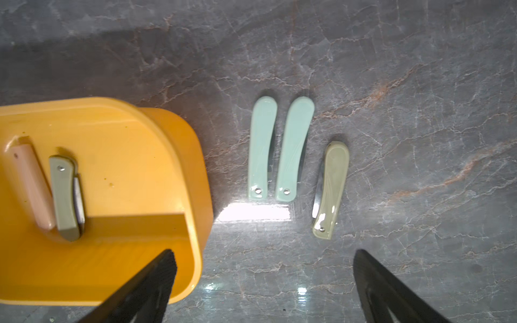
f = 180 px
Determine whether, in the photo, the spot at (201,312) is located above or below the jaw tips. In the photo, the spot at (201,312) is below the jaw tips.
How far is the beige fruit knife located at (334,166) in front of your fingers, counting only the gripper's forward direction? About 8.9 cm.
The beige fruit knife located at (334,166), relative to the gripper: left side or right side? Right for the beige fruit knife located at (334,166).
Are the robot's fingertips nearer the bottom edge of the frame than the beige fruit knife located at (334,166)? Yes.
